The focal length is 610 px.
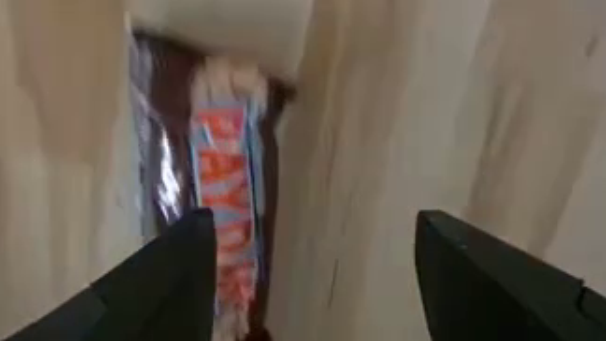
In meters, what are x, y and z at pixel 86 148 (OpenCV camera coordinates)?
(-0.056, -0.006, 0.155)

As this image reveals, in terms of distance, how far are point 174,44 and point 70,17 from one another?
26 millimetres

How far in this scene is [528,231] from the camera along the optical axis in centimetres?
20.1

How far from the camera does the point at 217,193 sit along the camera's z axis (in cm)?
14.7

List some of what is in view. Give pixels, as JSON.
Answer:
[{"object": "brown bar", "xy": [212, 218]}]

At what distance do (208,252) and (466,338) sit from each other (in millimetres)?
39

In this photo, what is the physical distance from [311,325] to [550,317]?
5.21 inches

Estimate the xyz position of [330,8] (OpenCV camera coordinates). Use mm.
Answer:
(7, -42, 154)

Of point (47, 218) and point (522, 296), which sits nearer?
point (522, 296)

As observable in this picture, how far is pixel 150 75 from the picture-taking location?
0.139m

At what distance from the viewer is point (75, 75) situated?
146 mm

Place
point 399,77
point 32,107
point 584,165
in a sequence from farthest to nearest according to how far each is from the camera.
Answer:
point 584,165
point 399,77
point 32,107

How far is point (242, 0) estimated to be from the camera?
0.148 meters

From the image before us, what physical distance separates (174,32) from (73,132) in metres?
0.037

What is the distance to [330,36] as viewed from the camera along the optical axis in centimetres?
15.8

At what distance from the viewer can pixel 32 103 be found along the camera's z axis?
14.7cm

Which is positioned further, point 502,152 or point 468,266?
point 502,152

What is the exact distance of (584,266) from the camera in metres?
0.213
